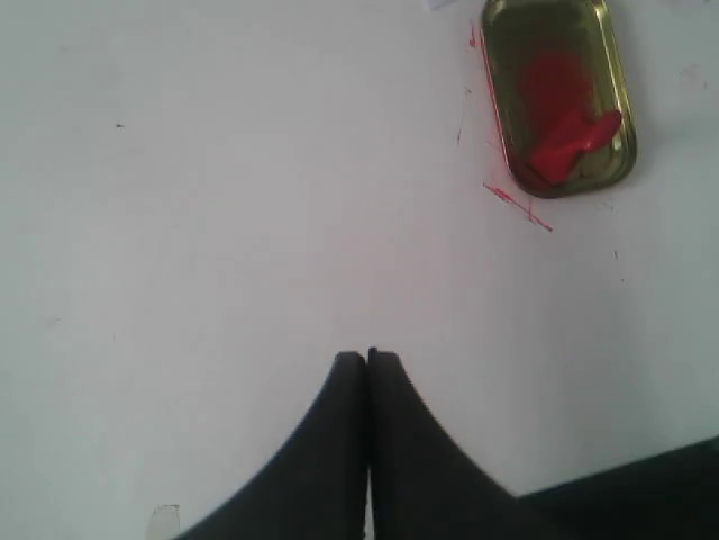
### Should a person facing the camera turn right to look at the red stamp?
no

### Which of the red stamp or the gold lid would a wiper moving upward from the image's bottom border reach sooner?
the red stamp

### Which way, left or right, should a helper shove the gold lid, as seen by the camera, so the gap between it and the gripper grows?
right

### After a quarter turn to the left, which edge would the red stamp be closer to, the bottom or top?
top

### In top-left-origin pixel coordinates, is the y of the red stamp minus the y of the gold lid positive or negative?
positive

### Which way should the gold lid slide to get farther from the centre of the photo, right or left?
right

